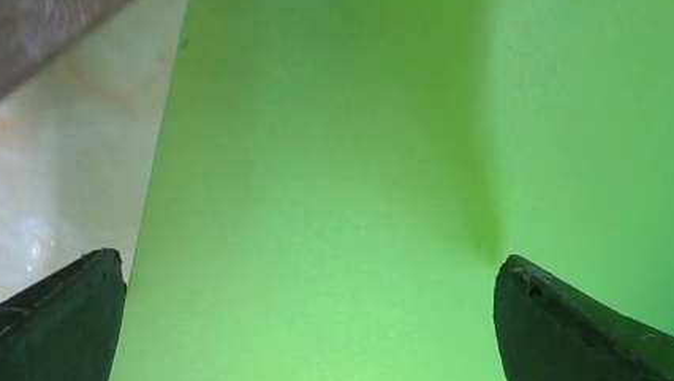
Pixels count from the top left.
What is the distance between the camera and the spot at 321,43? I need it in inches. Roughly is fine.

About 5 in.

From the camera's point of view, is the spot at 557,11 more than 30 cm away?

No.

